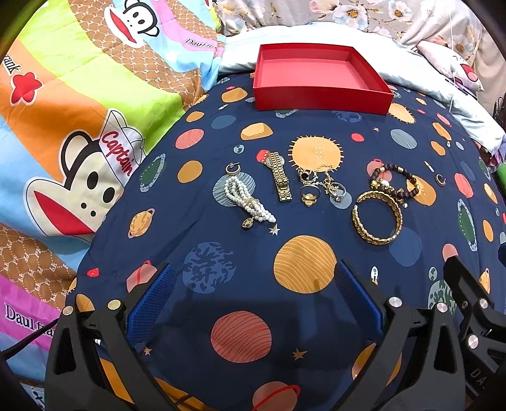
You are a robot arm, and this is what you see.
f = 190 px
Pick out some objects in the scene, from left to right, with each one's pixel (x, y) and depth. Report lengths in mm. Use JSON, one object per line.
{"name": "white pearl bracelet", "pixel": [235, 190], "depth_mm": 204}
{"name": "gold wristwatch", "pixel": [274, 161], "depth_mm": 220}
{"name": "red box", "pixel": [293, 76], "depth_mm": 344}
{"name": "silver ring", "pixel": [335, 187], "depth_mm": 194}
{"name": "gold bangle", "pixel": [381, 195], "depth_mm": 176}
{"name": "dark beaded bracelet", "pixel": [399, 195], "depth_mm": 172}

